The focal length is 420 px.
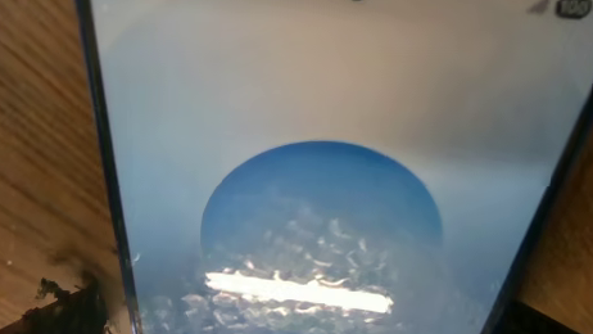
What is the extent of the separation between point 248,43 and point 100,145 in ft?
0.11

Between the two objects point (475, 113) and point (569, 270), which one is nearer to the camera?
point (475, 113)

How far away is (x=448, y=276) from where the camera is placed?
82mm

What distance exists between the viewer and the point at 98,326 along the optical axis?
0.325ft

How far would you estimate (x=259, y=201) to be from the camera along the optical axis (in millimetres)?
75

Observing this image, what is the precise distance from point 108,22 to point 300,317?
0.07 m

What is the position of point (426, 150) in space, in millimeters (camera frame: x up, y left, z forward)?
(3, -22, 70)

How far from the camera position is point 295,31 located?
6.2 cm

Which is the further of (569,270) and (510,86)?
(569,270)

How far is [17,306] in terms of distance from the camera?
0.10 meters

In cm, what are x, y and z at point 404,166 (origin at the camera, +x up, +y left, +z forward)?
(0.0, -1.9, 7.1)

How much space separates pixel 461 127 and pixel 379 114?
0.046ft

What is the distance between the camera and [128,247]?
0.08 m

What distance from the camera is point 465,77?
0.06 metres

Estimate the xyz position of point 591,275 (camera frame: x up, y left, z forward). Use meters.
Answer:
(-0.024, -0.066, 0.091)

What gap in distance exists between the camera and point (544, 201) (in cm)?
7.4

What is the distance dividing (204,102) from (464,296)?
0.06 m

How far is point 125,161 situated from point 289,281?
0.128ft

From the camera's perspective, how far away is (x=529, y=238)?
7.8cm

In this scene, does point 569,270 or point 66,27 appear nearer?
point 66,27
